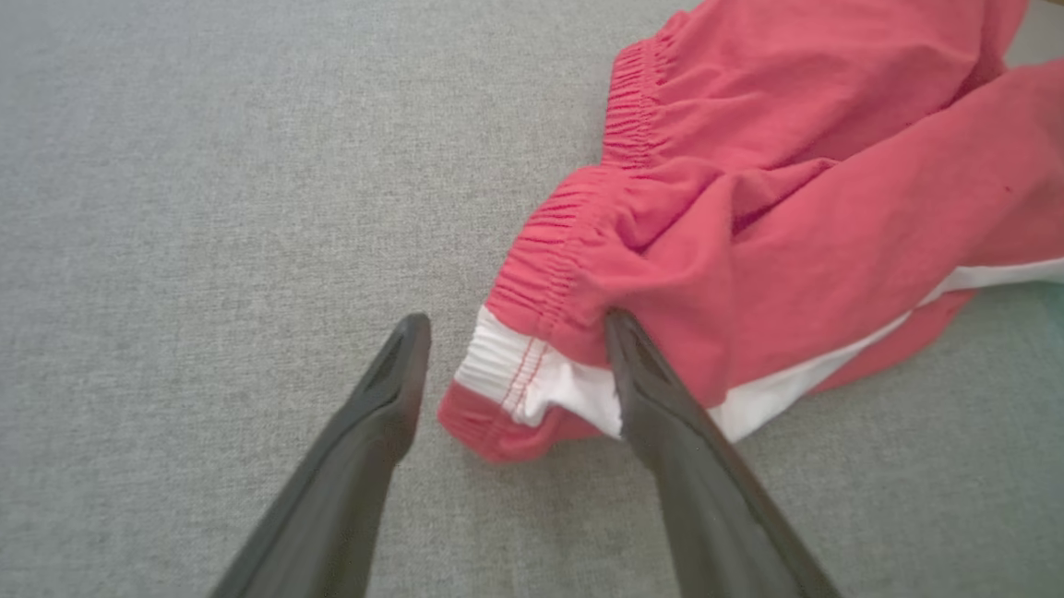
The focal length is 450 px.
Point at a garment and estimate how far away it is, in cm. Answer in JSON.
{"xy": [833, 184], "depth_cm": 14.1}
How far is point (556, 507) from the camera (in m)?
0.13
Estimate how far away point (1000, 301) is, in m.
0.18
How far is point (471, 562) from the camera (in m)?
0.13
